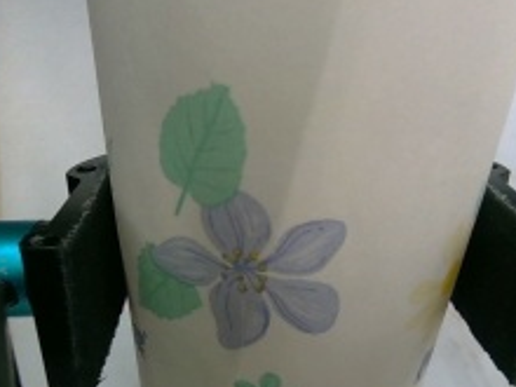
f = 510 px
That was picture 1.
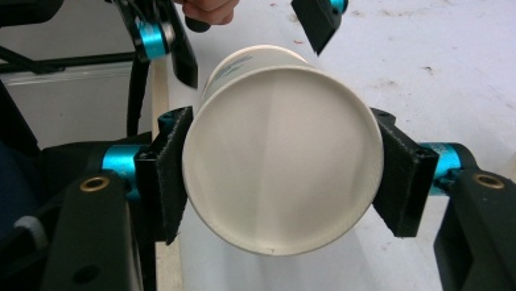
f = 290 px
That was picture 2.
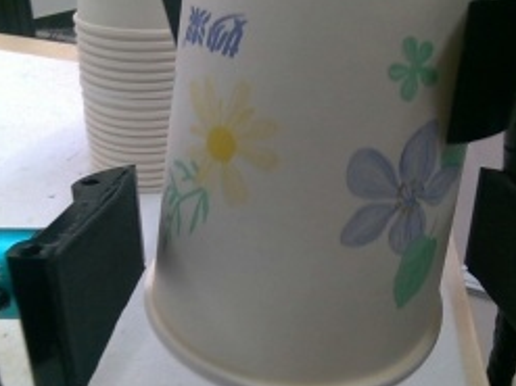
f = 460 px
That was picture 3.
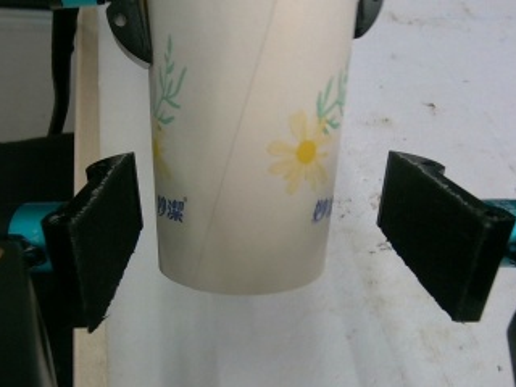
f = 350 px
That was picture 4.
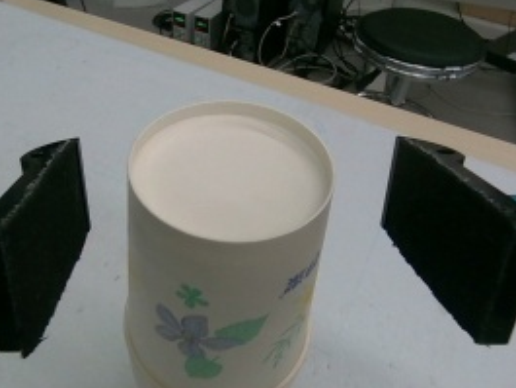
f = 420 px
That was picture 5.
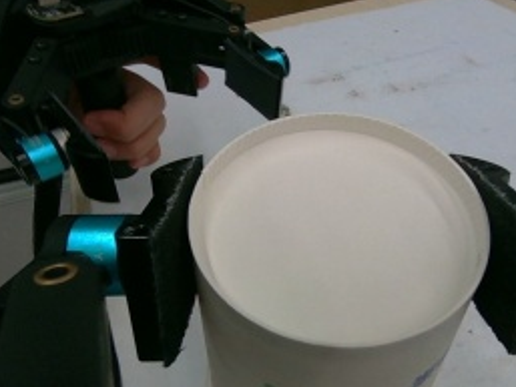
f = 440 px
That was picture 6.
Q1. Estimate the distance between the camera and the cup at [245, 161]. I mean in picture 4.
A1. 94 mm.

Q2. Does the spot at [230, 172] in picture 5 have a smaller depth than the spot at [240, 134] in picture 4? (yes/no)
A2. No.

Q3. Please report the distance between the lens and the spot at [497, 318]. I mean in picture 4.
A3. 210 mm.

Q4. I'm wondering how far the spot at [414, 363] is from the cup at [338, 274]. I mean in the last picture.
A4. 20 mm.

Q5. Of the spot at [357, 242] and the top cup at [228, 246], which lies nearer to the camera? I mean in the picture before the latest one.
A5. The top cup at [228, 246].

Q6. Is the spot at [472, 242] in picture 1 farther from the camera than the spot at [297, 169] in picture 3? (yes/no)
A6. Yes.

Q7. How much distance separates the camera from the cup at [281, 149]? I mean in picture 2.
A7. 83 mm.

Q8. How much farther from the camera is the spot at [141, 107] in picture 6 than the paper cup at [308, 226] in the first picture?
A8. 181 mm.

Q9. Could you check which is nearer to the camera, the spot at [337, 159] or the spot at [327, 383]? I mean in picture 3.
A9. The spot at [337, 159].

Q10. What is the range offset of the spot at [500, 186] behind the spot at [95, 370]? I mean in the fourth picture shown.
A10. 111 mm.

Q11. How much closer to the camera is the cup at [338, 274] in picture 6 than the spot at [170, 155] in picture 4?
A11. 24 mm.

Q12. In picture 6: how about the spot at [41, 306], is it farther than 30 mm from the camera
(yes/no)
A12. Yes.

